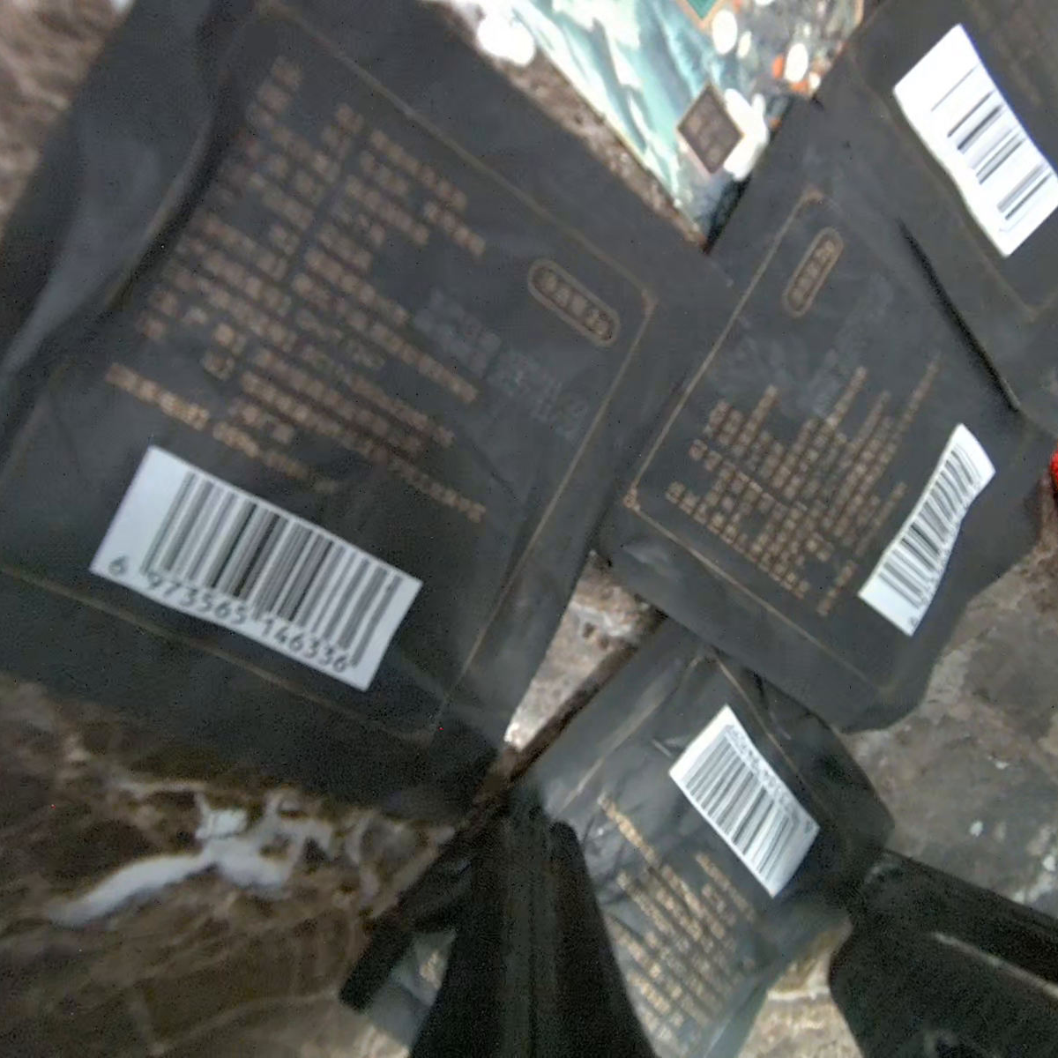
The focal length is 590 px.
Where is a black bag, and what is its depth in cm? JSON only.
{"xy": [330, 328], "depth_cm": 7.1}
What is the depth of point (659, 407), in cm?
8.8
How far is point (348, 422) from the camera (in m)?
0.074
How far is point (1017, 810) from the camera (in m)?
0.152
